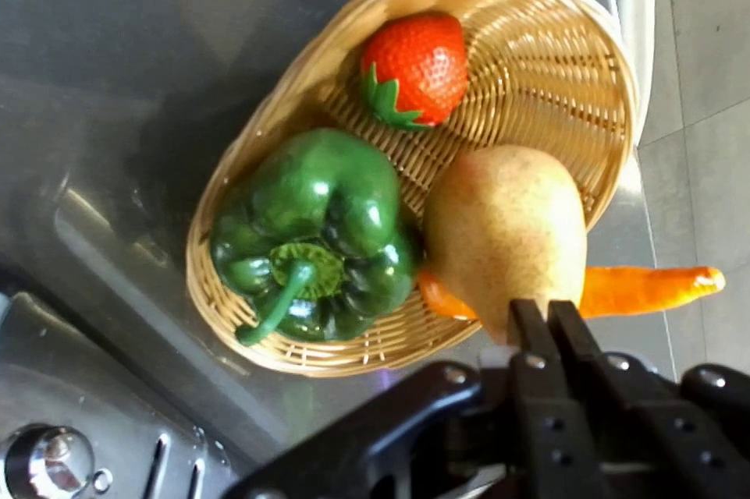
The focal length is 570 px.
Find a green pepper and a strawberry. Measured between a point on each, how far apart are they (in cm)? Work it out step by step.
Green pepper: pixel (318, 226), depth ≈ 21.2 cm
Strawberry: pixel (419, 65), depth ≈ 22.0 cm
Gap across the image ≈ 7.3 cm
Depth gap = 22.0 − 21.2 = 0.8 cm
Distance = √(gap across the image² + depth gap²) = √(7.3² + 0.8²) = 7.3 cm
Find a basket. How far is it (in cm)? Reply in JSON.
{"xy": [559, 70], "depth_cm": 25.0}
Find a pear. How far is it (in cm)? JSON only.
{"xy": [508, 219], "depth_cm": 18.9}
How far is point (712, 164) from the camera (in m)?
1.515
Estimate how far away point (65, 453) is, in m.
0.259
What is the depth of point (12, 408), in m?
0.252
